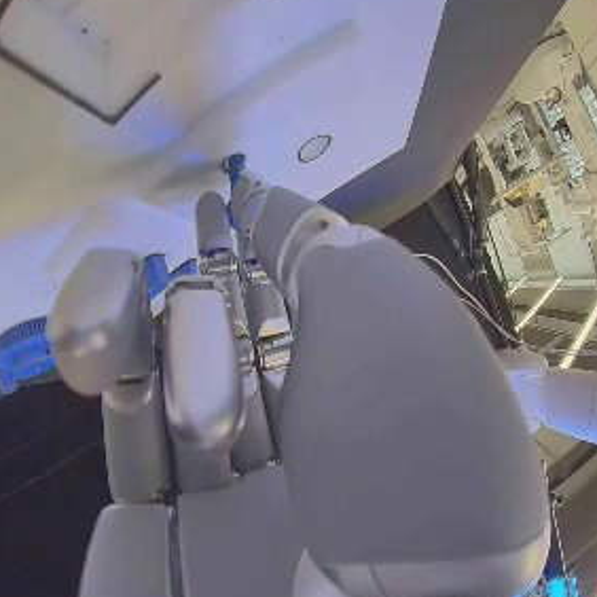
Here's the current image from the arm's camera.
Q: More than 59 centimetres between the camera and pixel (390,159)?
A: no
Q: More than 400 centimetres between the camera and pixel (540,176)?
A: no
Q: More than 11 centimetres between the camera and pixel (255,166)?
A: yes
Q: More than 20 centimetres between the camera and pixel (111,223)?
A: no
